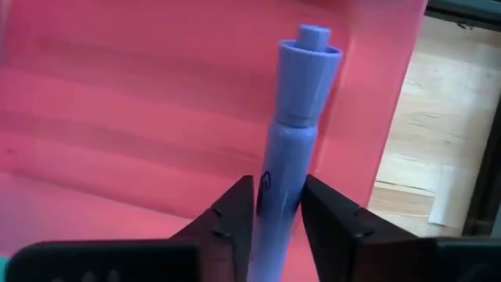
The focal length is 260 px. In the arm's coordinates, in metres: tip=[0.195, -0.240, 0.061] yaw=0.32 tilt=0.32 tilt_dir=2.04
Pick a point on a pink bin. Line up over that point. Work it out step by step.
Pink bin: at (117, 117)
Spot straight below the gripper: (279, 184)
Offset right in the image ~ -0.109 m
Offset up in the image ~ 0.032 m
Image right, in the arm's axes = (cos(yaw), sin(yaw)) = (cos(0.32), sin(0.32)) = (0.949, 0.315)
Image up, in the arm's axes = (-sin(yaw), cos(yaw)) = (-0.315, 0.949)
Move = offset right * image right + offset up * image up = -0.109 * (0.949, 0.315) + 0.032 * (-0.315, 0.949) = (-0.114, -0.004) m
Goal = tip + move = (0.195, -0.240) + (-0.114, -0.004) = (0.081, -0.244) m
Length of the move = sqrt((-0.114)**2 + (-0.004)**2) = 0.114 m
Lined up before the move (within 0.02 m)? 0.114 >= 0.02, so no
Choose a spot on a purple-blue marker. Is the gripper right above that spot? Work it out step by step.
Purple-blue marker: at (296, 110)
Spot straight below the gripper: (279, 184)
Offset right in the image ~ 0.003 m
Offset up in the image ~ 0.029 m
Image right, in the arm's axes = (cos(yaw), sin(yaw)) = (cos(0.32), sin(0.32)) = (0.949, 0.315)
Image up, in the arm's axes = (-sin(yaw), cos(yaw)) = (-0.315, 0.949)
Move = offset right * image right + offset up * image up = 0.003 * (0.949, 0.315) + 0.029 * (-0.315, 0.949) = (-0.006, 0.028) m
Goal = tip + move = (0.195, -0.240) + (-0.006, 0.028) = (0.189, -0.212) m
Length of the move = sqrt((-0.006)**2 + 0.028**2) = 0.029 m
Lined up (within 0.02 m)? 0.029 >= 0.02, so no
